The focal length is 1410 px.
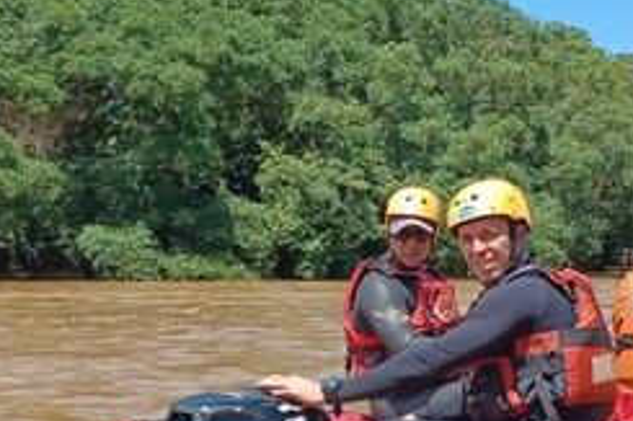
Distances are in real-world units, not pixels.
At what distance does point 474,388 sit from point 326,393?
19.3 inches

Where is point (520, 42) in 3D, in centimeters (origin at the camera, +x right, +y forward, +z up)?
(537, 3692, 442)

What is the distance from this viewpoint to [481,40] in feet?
117

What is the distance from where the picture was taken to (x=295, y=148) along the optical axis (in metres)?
30.6

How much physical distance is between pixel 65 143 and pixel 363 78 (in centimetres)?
679

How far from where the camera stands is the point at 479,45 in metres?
35.3

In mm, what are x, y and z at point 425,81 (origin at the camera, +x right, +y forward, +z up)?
(2441, 31664, 2904)

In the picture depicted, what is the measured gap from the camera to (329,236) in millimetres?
28742

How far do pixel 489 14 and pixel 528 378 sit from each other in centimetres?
3253

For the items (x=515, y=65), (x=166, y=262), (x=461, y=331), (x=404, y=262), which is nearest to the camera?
(x=461, y=331)

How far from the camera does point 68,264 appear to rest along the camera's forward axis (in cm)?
2858

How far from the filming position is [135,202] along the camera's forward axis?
91.9ft

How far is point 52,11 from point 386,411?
23.1 metres

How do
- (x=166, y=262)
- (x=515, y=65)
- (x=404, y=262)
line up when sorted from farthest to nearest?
(x=515, y=65), (x=166, y=262), (x=404, y=262)

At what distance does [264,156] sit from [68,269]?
474cm

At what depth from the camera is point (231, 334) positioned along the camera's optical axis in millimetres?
15459

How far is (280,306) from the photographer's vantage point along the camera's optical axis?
20121mm

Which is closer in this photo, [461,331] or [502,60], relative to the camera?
[461,331]

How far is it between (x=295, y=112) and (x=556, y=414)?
82.4ft

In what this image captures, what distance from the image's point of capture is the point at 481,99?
33766 millimetres

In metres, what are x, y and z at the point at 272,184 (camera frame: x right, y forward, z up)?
(-0.88, 28.76, 0.52)

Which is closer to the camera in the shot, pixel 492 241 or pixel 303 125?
pixel 492 241

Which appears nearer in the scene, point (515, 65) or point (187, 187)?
point (187, 187)
